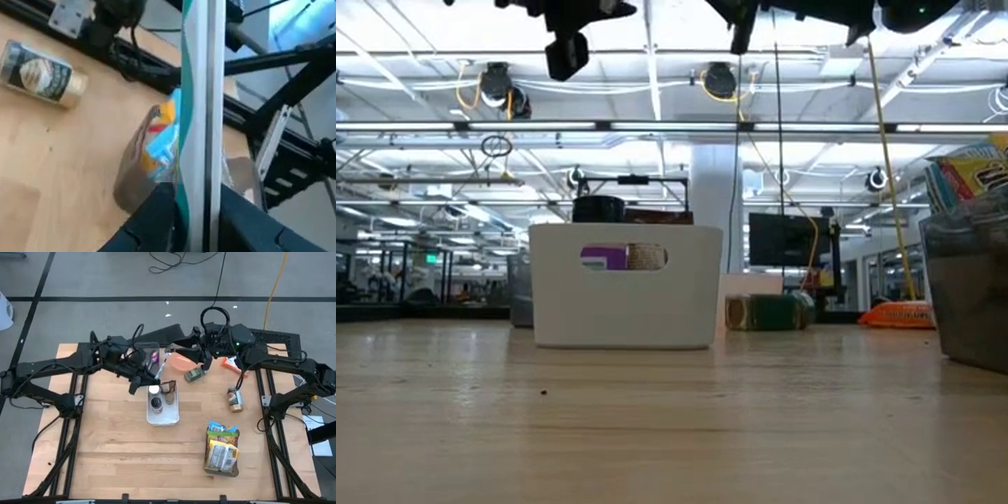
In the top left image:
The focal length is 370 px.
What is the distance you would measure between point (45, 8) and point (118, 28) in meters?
0.131

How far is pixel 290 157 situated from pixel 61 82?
0.542m

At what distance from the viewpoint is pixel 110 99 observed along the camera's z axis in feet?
1.921

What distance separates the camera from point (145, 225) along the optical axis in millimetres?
76

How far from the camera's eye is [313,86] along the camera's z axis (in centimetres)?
66.8

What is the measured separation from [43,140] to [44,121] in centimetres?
3.2

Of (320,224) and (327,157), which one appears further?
(320,224)

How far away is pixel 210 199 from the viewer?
0.283 ft

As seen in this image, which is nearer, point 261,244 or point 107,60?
point 261,244

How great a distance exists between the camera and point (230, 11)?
2.951 ft

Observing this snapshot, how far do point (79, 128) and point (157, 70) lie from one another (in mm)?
213

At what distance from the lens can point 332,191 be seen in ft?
8.569

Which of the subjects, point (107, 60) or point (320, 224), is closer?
point (107, 60)

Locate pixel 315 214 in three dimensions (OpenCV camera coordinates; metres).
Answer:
(0.925, 0.557, 2.318)

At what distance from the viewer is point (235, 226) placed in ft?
0.249

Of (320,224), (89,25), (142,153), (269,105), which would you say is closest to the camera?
(142,153)

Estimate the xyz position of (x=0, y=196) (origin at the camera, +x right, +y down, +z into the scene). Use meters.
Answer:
(-0.182, 0.076, 0.386)

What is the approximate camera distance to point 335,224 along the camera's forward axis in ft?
7.821

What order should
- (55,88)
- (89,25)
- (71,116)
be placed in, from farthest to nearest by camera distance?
(89,25) > (71,116) > (55,88)

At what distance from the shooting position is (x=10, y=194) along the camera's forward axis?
395 millimetres

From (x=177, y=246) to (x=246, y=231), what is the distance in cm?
1.8

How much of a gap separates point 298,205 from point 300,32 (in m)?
2.436

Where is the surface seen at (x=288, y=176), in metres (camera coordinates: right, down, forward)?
(0.271, 0.114, 0.834)
